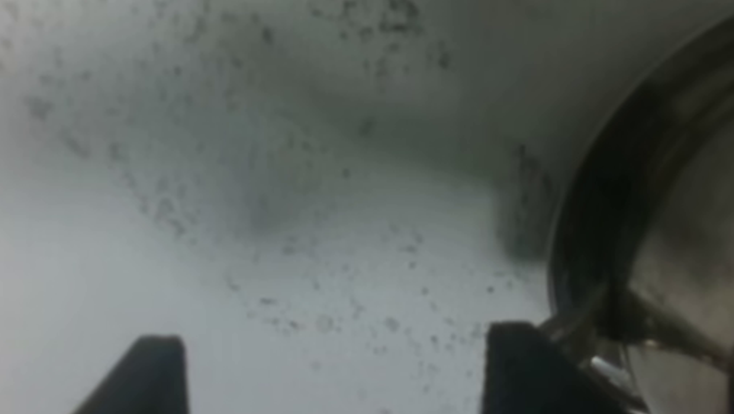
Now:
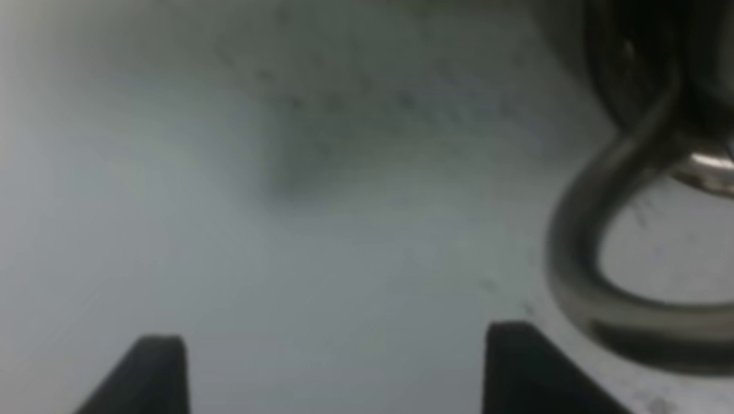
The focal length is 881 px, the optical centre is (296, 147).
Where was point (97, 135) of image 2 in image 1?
[108, 354]
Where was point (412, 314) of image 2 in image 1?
out of view
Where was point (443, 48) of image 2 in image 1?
[428, 282]
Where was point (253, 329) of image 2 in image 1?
out of view
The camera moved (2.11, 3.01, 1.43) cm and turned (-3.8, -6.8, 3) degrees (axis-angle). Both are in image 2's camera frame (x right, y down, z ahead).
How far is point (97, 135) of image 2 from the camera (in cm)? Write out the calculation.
Match in image 1: (108, 354)
Lens distortion: small
With the camera's turn undone = (108, 354) rotated by (3.8, 6.8, -3) degrees = (226, 297)
Shift in y = 297 - 135 = 162 px
Pixels from centre = 297 - 147 = 150 px
Depth = (focal length * move down - pixels from centre * move ahead) / shift = (881 * 3.01 - 150 * 1.43) / 162 = (2651.81 - 214.5) / 162 = 2437.31 / 162 = 15.0 cm
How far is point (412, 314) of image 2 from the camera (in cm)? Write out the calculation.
Match in image 1: out of view, so can't triangulate
Estimated depth ~ 17.9 cm
